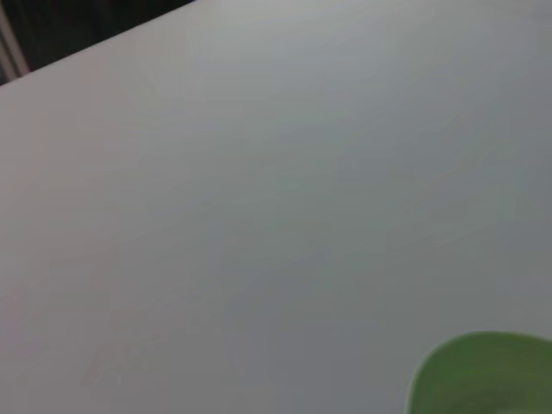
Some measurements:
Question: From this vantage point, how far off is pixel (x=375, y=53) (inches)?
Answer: Looks like 24.6 inches.

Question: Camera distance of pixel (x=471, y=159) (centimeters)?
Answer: About 48.1 centimeters.

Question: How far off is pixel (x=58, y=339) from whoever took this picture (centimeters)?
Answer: 40.0 centimeters or so.

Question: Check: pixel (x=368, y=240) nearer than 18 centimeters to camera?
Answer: Nope.

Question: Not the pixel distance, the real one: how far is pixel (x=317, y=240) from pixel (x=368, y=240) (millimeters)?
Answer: They're about 42 millimeters apart.

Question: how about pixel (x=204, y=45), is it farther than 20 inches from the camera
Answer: Yep.

